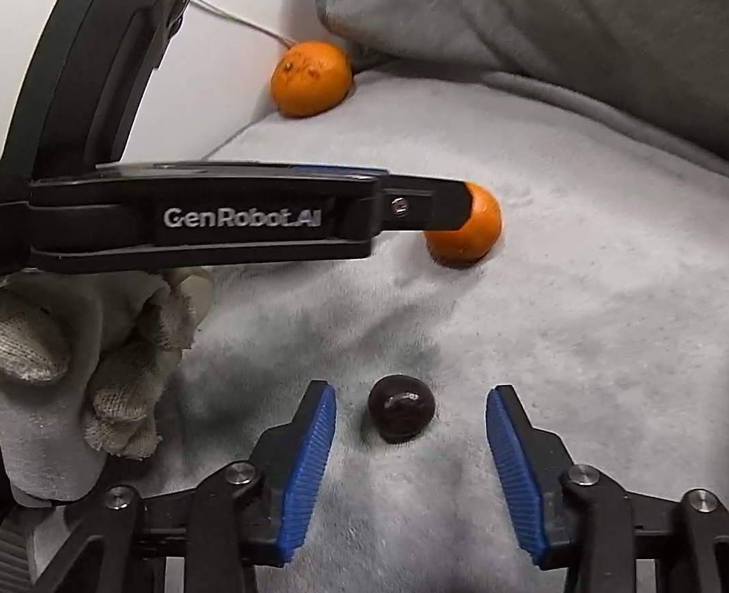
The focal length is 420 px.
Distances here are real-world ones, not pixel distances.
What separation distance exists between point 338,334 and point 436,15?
265mm

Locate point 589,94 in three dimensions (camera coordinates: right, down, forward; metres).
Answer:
(0.152, -0.140, 0.233)

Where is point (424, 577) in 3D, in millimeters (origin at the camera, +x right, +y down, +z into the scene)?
(17, 90, 110)

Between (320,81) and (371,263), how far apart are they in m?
0.197

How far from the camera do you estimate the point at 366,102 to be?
0.322 m

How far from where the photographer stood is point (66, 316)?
9.9cm

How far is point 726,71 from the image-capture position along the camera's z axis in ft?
0.433

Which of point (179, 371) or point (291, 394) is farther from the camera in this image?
point (179, 371)

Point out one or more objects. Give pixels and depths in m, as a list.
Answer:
- glossy dark plum [401, 406]: 0.139 m

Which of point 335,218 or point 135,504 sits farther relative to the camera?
point 335,218

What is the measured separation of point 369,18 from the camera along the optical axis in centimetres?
29.5

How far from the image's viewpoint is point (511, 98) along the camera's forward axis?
0.270m

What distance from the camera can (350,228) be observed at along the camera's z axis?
0.097 meters

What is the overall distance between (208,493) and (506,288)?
0.143m

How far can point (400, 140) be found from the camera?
0.885 ft

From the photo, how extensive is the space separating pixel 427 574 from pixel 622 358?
0.346ft

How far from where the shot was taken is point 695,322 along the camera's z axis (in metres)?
0.131

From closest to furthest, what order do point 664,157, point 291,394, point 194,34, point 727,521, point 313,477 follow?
point 727,521
point 313,477
point 291,394
point 664,157
point 194,34
